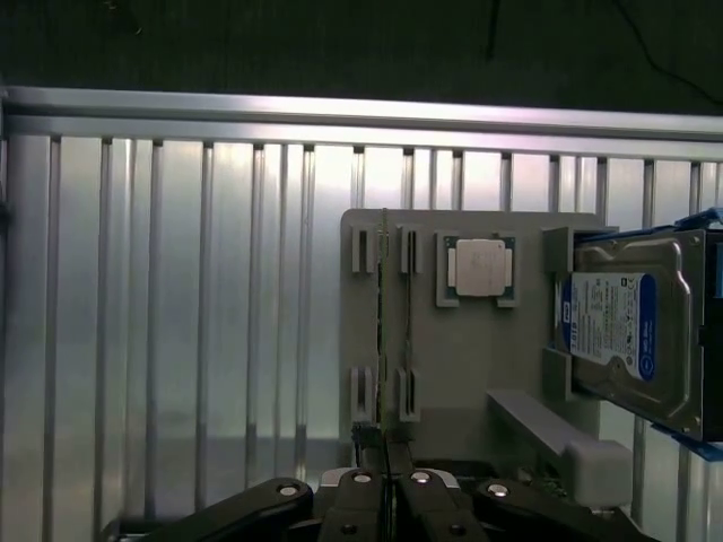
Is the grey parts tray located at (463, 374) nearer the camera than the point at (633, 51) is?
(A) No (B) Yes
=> (B) Yes
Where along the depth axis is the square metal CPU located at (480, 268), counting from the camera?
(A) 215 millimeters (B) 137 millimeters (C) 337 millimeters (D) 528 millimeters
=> (C) 337 millimeters
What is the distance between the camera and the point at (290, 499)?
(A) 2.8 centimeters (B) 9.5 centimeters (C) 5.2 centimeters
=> (B) 9.5 centimeters
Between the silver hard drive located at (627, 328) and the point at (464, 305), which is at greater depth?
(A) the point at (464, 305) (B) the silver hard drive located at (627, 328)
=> (A) the point at (464, 305)
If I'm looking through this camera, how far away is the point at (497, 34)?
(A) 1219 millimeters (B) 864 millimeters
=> (A) 1219 millimeters
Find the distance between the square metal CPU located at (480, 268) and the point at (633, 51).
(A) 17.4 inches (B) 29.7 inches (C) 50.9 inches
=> (C) 50.9 inches
